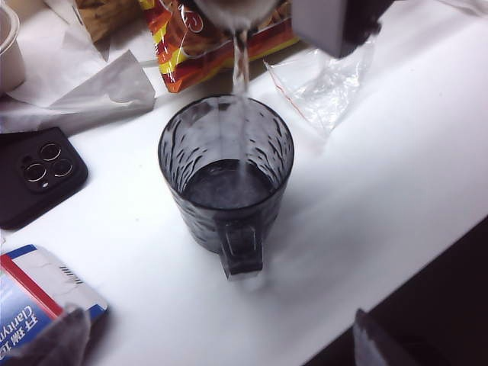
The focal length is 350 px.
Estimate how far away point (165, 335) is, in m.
0.239
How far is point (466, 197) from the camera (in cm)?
29.2
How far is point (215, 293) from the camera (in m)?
0.252
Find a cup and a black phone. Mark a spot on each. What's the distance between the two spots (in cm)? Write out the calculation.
Cup: at (226, 167), depth ≈ 28.0 cm
Black phone: at (43, 171), depth ≈ 27.8 cm
Difference across the image ≈ 14.6 cm
Depth difference = 28.0 - 27.8 = 0.2 cm
Straight-line distance = sqrt(difference across the image^2 + depth difference^2) = sqrt(14.6^2 + 0.2^2) = 14.6 cm
